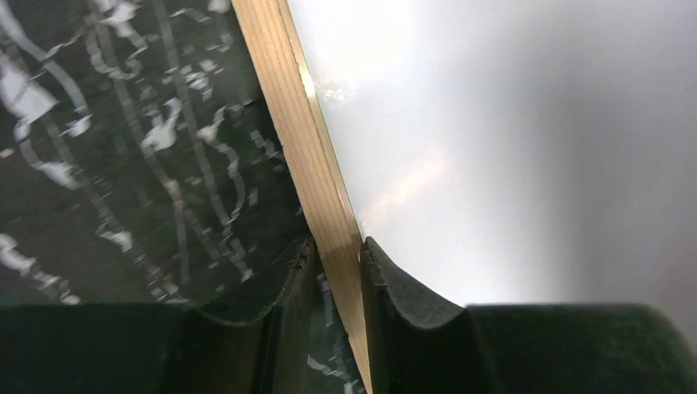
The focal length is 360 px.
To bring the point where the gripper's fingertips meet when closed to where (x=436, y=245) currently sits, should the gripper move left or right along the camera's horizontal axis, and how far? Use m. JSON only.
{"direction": "right", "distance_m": 0.047}

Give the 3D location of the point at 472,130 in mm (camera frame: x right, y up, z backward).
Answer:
(58, 31, -158)

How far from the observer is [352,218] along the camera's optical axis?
0.147 metres

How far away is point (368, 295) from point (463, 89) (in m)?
0.100

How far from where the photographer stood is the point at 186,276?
0.496ft

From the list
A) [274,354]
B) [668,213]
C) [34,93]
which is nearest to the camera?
[274,354]

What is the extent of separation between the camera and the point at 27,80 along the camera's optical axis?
127mm

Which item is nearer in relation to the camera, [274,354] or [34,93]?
[274,354]

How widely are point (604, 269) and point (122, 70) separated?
0.800 ft

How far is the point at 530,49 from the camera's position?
15.5 centimetres

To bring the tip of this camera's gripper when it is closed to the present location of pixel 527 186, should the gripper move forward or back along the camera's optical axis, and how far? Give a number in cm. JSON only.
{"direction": "forward", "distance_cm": 1.9}

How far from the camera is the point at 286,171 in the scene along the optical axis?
0.147 m

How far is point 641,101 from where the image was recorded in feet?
0.554

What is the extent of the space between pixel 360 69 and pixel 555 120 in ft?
0.312

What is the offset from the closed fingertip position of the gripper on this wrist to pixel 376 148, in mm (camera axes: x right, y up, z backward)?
(17, 40, -4)

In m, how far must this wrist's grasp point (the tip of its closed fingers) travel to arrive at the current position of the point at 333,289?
0.020

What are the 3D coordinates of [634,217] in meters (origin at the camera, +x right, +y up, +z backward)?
(0.153, -0.009, -0.183)

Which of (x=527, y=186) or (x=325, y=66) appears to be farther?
(x=527, y=186)

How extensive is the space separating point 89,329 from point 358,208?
130 millimetres

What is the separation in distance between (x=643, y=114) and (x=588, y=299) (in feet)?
0.323

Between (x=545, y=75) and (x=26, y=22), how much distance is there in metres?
0.205

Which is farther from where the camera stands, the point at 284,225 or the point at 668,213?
the point at 668,213

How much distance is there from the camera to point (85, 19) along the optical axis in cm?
12.5

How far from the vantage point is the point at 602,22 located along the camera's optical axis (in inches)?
6.19

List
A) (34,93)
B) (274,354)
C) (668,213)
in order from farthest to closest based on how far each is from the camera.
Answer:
1. (668,213)
2. (34,93)
3. (274,354)

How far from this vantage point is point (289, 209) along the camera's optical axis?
0.151 meters

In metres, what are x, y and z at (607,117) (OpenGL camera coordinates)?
(0.127, 0.040, -0.168)
